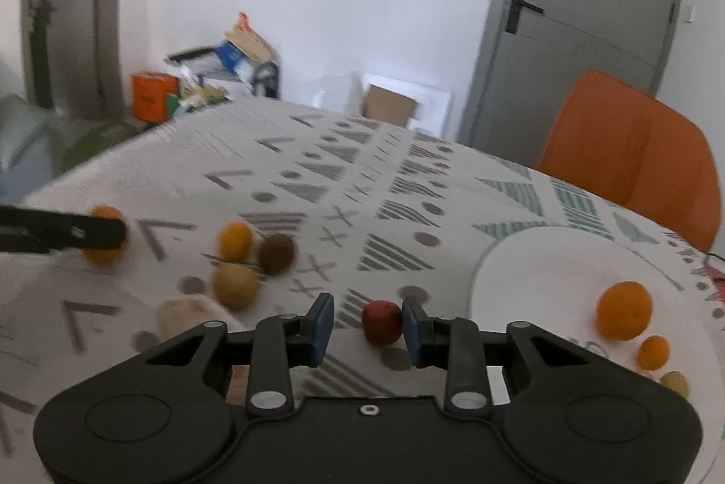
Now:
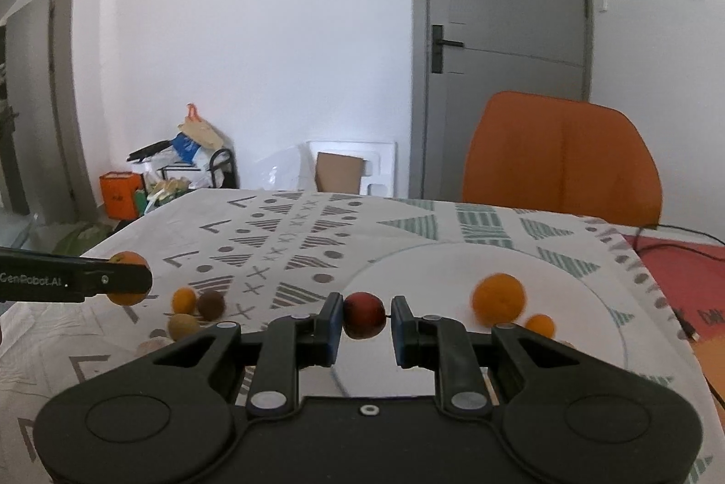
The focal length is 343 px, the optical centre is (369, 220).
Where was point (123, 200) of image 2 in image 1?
[154, 102]
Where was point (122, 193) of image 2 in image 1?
[154, 95]
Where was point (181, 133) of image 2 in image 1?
[227, 40]
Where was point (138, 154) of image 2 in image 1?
[177, 56]
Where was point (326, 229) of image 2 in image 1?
[417, 174]
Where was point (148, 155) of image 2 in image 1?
[187, 58]
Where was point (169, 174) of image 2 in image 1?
[206, 81]
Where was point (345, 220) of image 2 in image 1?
[438, 167]
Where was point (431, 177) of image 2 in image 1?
[482, 135]
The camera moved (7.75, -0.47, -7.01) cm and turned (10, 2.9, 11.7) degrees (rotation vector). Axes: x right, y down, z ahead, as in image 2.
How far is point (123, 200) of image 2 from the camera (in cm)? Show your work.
Match in image 1: (154, 102)
Lens distortion: too large to triangulate
Depth by eye ≈ 198.2 cm
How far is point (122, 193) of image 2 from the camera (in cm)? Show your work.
Match in image 1: (154, 95)
Lens distortion: too large to triangulate
Depth by eye ≈ 196.1 cm
